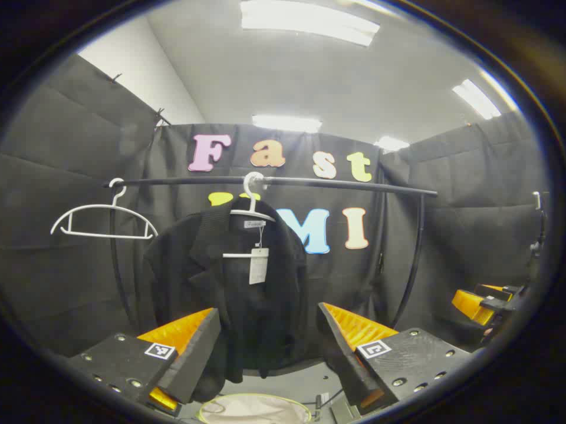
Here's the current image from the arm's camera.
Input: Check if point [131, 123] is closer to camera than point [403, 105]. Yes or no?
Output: yes
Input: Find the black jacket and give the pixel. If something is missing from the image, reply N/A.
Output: [237, 295]
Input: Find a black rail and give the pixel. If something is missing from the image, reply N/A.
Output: [336, 185]
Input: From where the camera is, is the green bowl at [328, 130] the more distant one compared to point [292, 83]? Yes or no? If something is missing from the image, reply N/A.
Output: N/A
